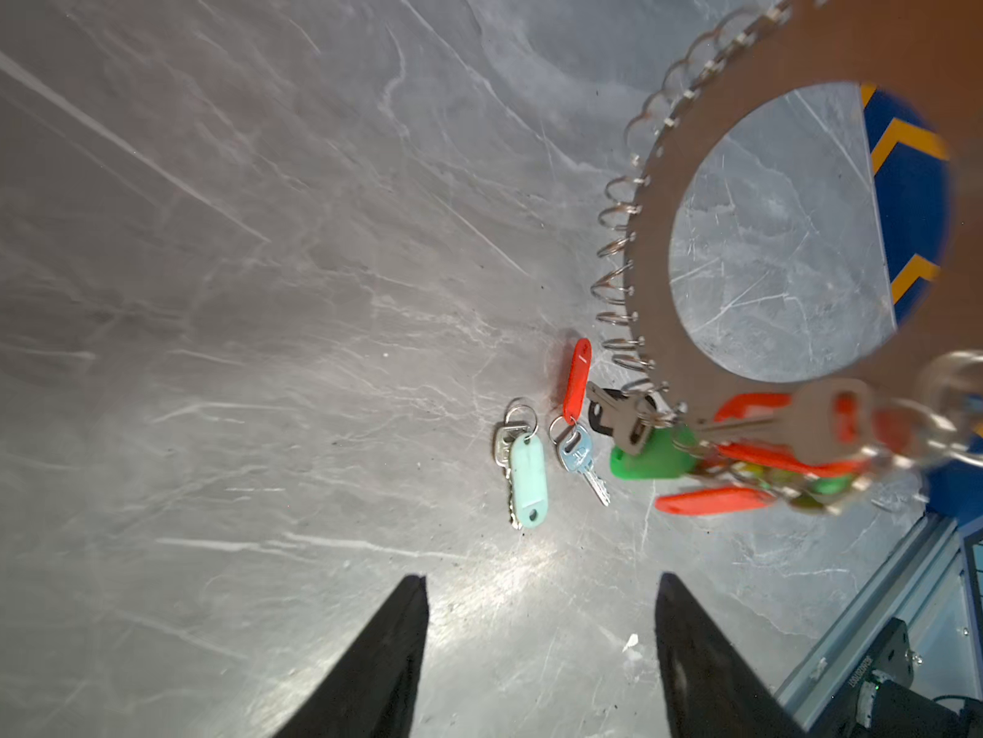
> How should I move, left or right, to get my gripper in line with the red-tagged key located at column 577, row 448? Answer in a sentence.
In this image, the red-tagged key located at column 577, row 448 sits on the gripper's right.
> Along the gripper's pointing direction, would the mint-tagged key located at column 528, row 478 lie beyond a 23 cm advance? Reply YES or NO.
NO
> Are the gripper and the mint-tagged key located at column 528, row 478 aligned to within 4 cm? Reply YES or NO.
NO
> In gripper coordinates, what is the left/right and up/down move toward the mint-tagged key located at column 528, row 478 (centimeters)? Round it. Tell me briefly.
Move 1 cm to the left and 7 cm down.
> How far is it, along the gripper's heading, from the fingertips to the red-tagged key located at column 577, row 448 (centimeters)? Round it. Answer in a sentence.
The along-axis distance from the fingertips to the red-tagged key located at column 577, row 448 works out to 14 cm.
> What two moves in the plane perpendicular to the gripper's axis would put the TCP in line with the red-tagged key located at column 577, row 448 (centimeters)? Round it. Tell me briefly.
Go 2 cm to the right and 7 cm down.
